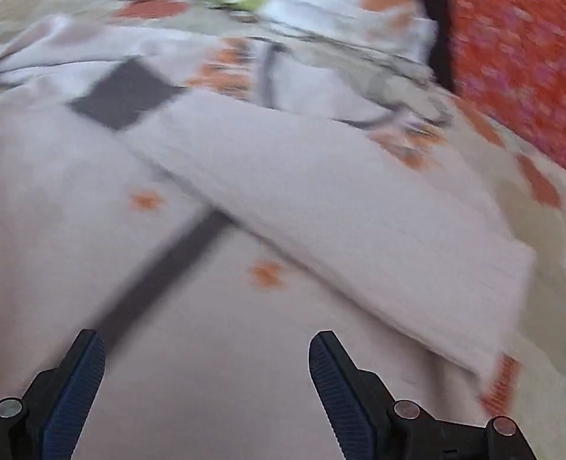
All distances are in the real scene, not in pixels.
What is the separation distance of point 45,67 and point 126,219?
0.640 ft

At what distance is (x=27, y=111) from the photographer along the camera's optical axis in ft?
0.731

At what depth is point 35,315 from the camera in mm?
144

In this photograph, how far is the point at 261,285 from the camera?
18.9cm

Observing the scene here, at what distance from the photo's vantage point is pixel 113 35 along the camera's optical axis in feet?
1.012

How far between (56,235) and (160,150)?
0.094 meters

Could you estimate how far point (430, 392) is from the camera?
0.181 meters

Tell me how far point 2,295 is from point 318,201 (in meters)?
0.196

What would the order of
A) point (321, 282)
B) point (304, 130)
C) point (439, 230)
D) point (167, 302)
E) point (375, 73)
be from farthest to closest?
point (375, 73), point (304, 130), point (439, 230), point (321, 282), point (167, 302)

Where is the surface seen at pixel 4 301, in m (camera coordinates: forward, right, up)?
(0.142, -0.139, -0.037)

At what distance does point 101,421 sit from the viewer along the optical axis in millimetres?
123

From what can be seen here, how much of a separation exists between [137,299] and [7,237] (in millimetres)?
91

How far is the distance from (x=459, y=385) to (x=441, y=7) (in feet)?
1.616

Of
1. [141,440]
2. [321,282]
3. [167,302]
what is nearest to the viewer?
[141,440]

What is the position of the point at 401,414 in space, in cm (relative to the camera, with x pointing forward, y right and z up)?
(7.4, 2.9, -4.2)

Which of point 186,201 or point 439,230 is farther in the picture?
point 439,230

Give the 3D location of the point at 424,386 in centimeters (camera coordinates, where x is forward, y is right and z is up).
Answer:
(18.2, 8.4, -8.6)

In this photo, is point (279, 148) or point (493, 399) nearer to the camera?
point (493, 399)

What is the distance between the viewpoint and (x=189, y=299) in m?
0.173

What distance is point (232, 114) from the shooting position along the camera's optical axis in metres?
0.280

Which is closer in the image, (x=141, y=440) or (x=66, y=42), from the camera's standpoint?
(x=141, y=440)

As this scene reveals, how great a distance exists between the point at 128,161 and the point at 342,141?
0.504 ft

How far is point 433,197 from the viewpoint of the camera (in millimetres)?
267
